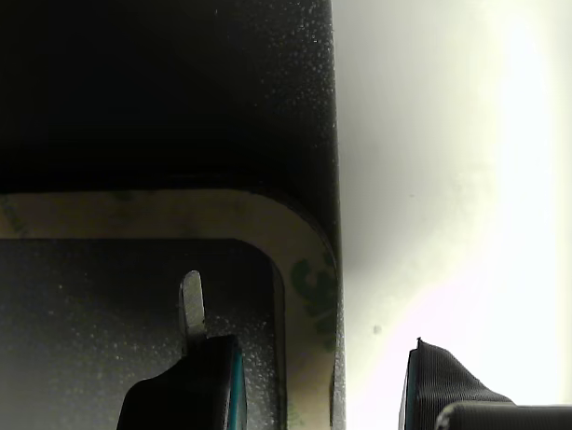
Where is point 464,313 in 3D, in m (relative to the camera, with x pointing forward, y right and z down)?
(0.150, 0.043, 0.024)

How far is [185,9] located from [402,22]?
0.044 metres

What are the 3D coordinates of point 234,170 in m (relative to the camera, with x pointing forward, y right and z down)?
(0.134, -0.011, -0.009)

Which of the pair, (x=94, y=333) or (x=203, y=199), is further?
(x=94, y=333)

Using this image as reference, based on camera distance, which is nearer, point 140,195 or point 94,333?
point 140,195

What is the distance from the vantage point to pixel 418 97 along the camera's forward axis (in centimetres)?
13.1

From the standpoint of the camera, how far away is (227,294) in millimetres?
144

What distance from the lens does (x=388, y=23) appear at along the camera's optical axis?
0.411 feet

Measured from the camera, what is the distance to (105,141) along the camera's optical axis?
0.132 metres

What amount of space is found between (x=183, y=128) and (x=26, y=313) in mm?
63

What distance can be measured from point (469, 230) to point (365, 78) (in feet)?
0.140

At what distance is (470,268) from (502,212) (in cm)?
1.5

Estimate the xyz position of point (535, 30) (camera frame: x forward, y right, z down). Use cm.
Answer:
(12.5, 5.4, -4.1)

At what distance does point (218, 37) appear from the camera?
0.125 m

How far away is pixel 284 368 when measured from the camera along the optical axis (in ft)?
0.452

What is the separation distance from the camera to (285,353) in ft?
0.445

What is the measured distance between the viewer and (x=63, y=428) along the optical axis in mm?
160

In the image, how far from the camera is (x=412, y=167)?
13.7 cm

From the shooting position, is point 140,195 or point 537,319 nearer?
point 140,195

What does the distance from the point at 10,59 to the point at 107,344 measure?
7.3 cm

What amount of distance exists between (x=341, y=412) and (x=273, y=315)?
0.034 m
